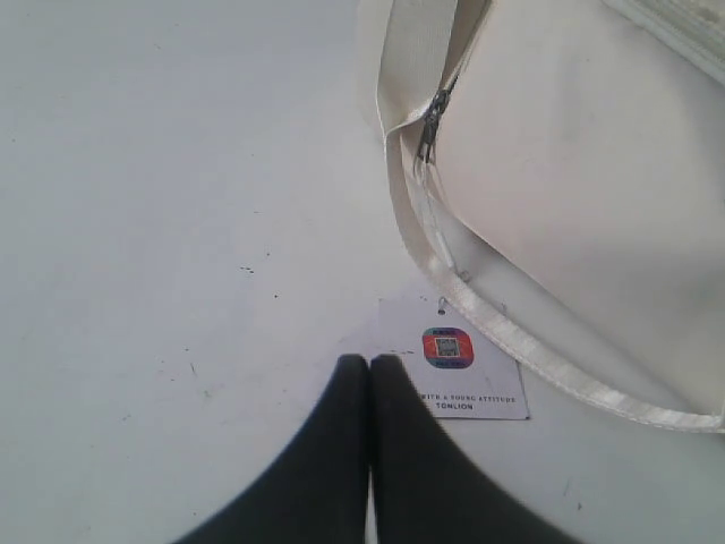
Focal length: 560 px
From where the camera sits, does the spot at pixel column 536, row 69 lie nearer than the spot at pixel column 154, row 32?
yep
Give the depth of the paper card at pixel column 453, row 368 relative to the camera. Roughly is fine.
28 centimetres
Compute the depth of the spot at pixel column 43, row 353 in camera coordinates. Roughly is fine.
29 centimetres
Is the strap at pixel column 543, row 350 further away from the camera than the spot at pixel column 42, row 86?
nope
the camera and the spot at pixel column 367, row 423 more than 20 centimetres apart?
nope
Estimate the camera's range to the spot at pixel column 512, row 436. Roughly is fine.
26 centimetres
